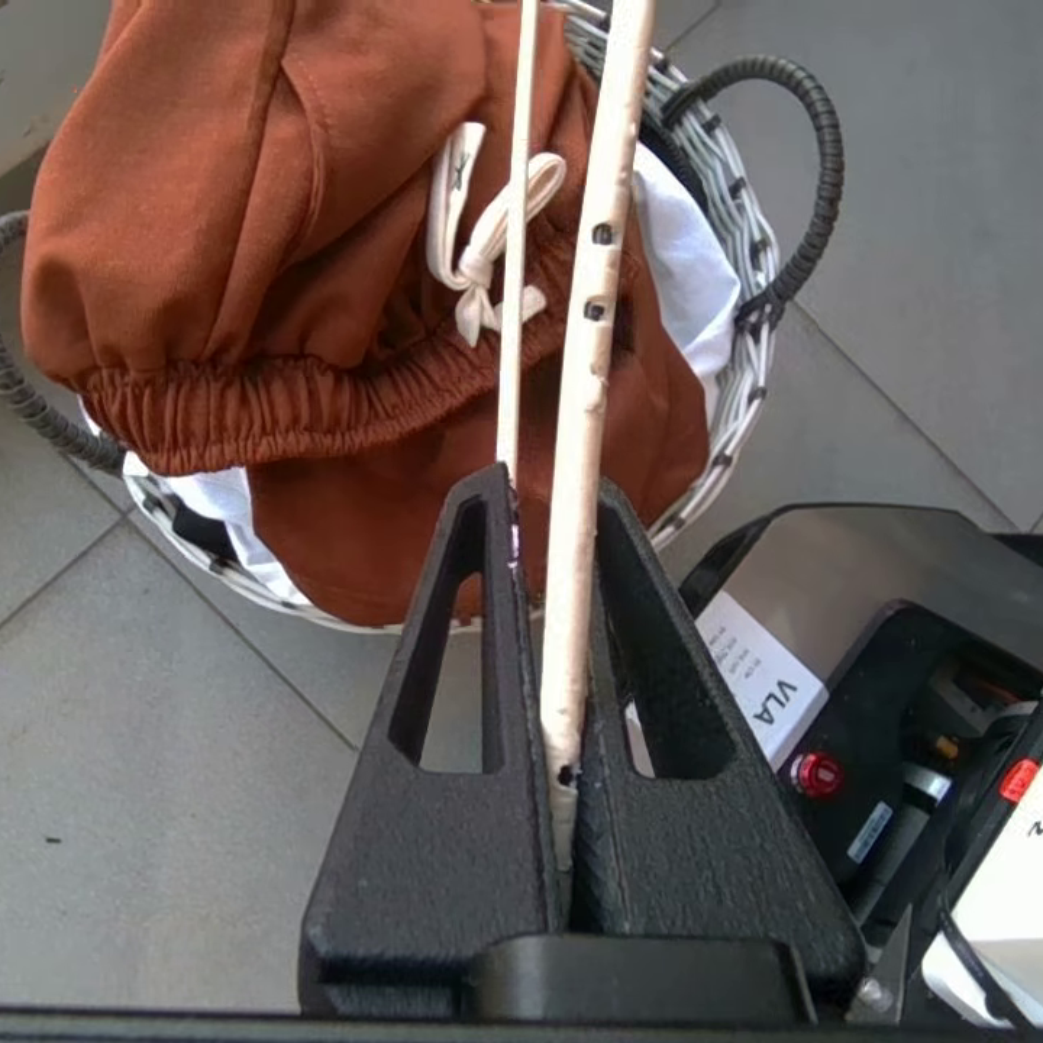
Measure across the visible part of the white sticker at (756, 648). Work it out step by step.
Actual span: about 10.0 cm
Endpoints: (727, 594), (803, 736)
Span in pixels = sqrt((803 - 727)^2 + (736 - 594)^2) = 161 px
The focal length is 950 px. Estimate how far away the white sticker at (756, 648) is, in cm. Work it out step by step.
Distance = focal length * actual span / span in pixels = 950 * 10.0 / 161 = 59.0 cm
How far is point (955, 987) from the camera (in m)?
0.380
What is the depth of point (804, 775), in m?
0.578
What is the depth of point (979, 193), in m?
1.031
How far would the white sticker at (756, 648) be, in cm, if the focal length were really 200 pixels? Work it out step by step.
Distance = focal length * actual span / span in pixels = 200 * 10.0 / 161 = 12.4 cm
